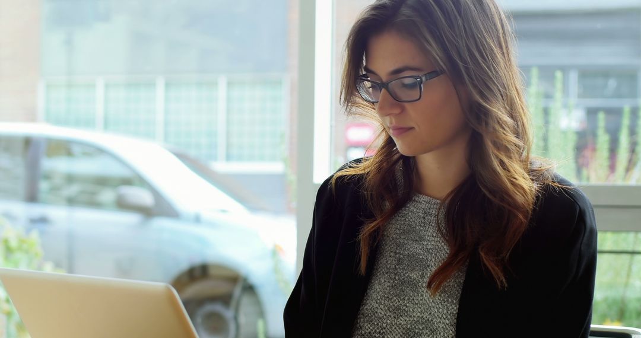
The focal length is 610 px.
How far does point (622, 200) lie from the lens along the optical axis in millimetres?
1751

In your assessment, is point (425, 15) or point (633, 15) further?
point (633, 15)

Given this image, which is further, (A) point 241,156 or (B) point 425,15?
(A) point 241,156

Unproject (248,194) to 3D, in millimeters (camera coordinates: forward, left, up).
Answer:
(2477, 290, -105)

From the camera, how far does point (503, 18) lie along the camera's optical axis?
133cm

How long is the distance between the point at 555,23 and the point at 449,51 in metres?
0.88

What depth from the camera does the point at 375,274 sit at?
4.56ft

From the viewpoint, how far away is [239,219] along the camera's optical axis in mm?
2467

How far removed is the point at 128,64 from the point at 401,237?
63.8 inches

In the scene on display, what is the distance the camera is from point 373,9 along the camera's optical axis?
134cm

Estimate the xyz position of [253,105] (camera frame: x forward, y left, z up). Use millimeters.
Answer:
(2459, 271, 254)

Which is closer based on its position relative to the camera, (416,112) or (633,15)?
(416,112)

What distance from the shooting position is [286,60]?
241cm

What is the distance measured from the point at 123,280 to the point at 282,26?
1551mm

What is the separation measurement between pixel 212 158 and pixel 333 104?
0.71 m

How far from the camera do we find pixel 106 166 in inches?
101

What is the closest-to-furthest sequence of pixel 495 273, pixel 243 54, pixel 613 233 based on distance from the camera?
pixel 495 273
pixel 613 233
pixel 243 54

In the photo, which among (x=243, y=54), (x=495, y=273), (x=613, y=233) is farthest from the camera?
(x=243, y=54)

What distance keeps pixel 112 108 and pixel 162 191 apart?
42 centimetres

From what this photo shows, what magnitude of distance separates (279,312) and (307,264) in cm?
98

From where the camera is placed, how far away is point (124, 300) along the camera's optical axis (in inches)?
40.8

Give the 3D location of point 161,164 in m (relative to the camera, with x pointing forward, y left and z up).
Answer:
(2.52, 0.66, 0.02)

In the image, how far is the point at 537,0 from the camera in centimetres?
195
